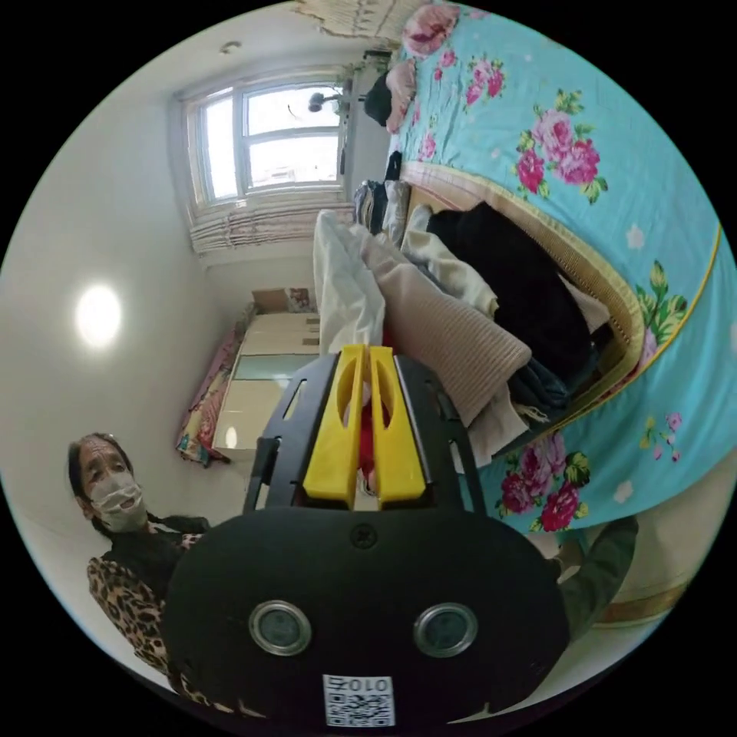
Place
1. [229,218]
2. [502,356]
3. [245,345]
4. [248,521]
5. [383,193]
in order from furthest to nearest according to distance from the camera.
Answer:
[245,345] > [229,218] > [383,193] > [502,356] > [248,521]

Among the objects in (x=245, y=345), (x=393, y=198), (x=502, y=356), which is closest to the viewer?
(x=502, y=356)

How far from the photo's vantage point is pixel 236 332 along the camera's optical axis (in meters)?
3.59

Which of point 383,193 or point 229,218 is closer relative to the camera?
point 383,193

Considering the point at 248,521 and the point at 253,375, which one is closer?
the point at 248,521

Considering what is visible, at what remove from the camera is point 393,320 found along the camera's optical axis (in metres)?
0.26

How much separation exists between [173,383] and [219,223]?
7.918 ft

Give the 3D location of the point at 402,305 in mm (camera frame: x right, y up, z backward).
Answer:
(42, 81, -242)

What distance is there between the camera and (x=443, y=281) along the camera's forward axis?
30.9 cm

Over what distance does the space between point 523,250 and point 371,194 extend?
5.836ft

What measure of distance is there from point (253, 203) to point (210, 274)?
1521 mm

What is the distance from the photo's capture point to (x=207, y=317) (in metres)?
3.10

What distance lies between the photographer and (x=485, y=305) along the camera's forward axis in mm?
231

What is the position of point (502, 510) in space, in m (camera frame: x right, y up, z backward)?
(0.347, -0.346, -0.421)

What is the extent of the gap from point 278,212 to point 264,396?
8.567 ft

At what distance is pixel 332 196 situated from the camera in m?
2.36

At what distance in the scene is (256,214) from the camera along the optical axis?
7.530ft

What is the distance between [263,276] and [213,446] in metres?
2.83

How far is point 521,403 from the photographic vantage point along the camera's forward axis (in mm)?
190

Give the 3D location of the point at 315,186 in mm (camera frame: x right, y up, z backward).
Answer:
(-728, 2654, -2282)

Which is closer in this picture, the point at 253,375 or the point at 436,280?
the point at 436,280

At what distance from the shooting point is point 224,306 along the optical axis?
3543 millimetres

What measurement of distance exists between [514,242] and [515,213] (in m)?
0.19
